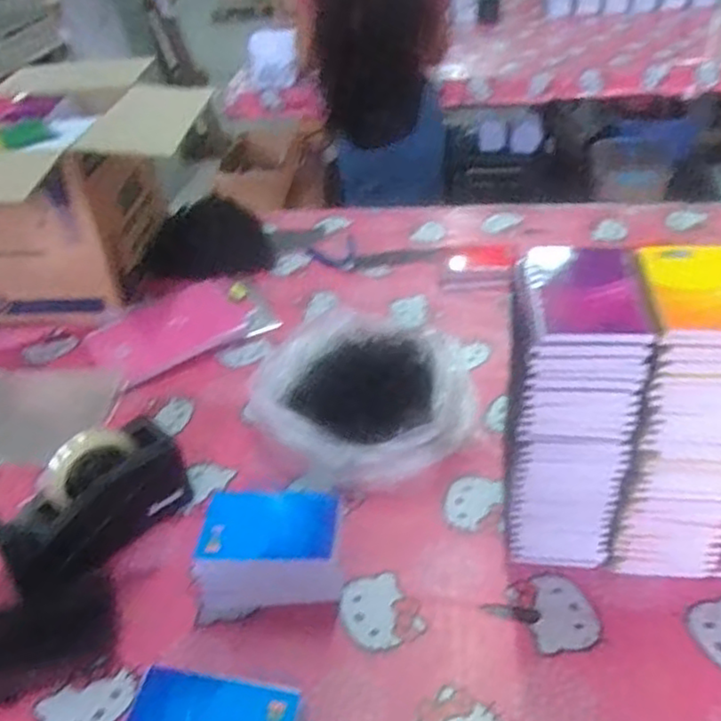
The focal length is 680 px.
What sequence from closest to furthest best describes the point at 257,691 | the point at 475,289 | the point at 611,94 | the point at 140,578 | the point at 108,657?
the point at 257,691, the point at 108,657, the point at 140,578, the point at 475,289, the point at 611,94

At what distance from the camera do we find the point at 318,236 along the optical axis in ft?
4.251

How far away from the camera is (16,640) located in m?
0.654

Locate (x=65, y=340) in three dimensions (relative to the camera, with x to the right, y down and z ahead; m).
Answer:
(-0.465, -0.032, 1.060)

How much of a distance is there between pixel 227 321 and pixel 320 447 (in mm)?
342

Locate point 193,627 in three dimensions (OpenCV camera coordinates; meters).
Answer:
(-0.162, 0.259, 0.663)

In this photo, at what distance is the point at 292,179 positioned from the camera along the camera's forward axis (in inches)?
104.68

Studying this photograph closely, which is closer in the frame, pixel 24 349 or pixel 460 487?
pixel 460 487

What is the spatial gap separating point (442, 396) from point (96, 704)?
45.3 cm

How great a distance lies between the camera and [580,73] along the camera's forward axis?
81.98 inches

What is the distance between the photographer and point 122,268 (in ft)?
3.666

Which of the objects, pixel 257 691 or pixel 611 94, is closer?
pixel 257 691

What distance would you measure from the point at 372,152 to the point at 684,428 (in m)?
1.732

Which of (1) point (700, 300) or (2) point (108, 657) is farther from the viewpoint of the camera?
(2) point (108, 657)

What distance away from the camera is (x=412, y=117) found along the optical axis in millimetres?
2020

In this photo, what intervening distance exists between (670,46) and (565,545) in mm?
2291

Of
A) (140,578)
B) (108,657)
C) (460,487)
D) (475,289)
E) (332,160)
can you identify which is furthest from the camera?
(332,160)

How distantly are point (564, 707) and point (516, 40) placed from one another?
2556 millimetres

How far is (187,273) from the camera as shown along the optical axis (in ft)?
4.144

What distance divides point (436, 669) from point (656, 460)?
0.870 feet

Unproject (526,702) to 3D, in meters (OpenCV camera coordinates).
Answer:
(0.140, 0.288, 0.583)

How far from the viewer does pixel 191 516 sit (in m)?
0.774

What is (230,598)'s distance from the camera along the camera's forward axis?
66.0cm
